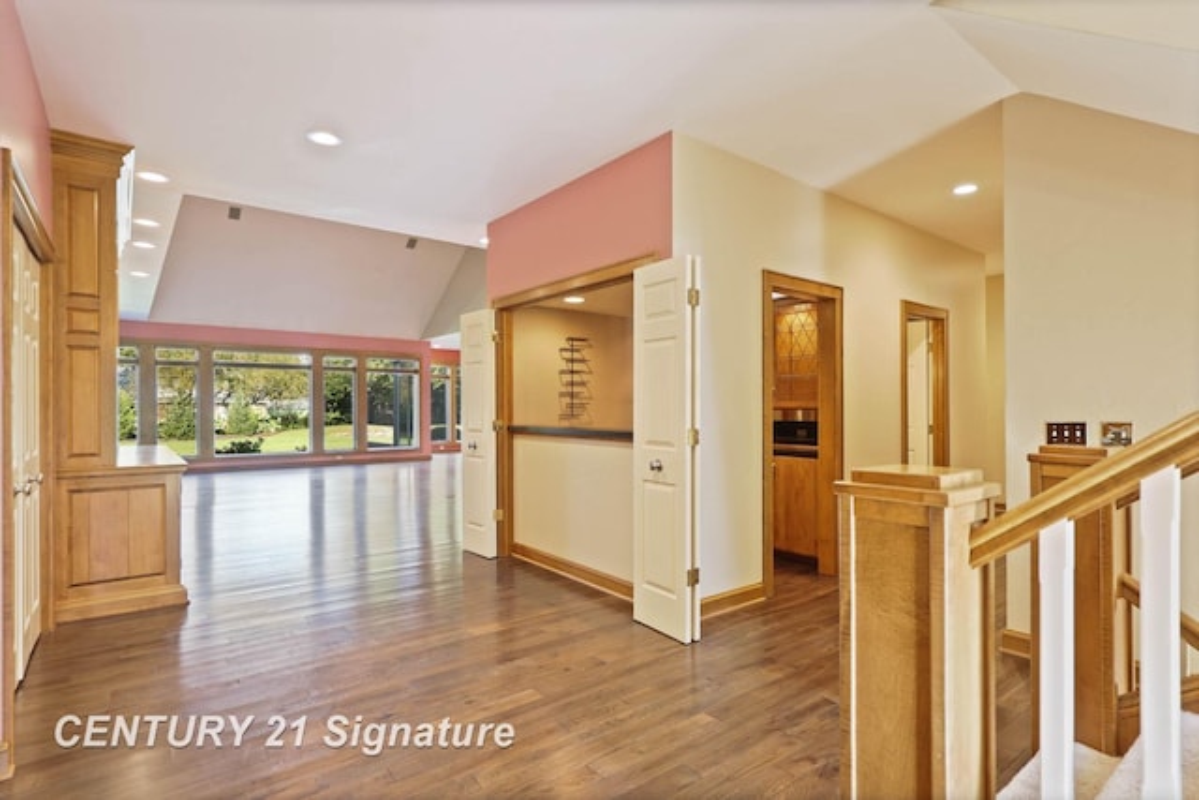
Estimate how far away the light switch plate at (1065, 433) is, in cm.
298.8
